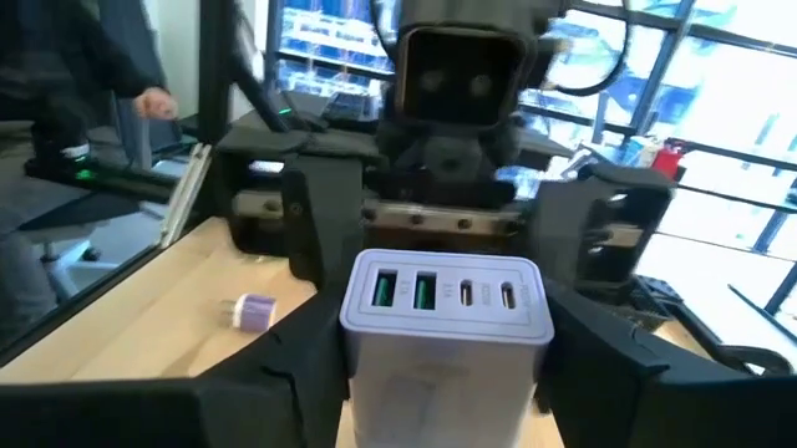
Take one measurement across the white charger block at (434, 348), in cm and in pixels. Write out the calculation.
Physical span ~ 4.2 cm
Edge pixels: (348, 348), (544, 348)
Span in pixels = 544 - 348 = 196 px
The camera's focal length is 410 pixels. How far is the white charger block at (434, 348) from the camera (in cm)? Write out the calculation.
Depth = focal length * physical span / span in pixels = 410 * 4.2 / 196 = 8.8 cm
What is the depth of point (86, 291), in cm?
40.5
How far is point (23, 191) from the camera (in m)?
0.62
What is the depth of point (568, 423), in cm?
8.0
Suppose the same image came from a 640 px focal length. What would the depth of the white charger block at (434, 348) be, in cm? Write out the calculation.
Depth = focal length * physical span / span in pixels = 640 * 4.2 / 196 = 13.7 cm
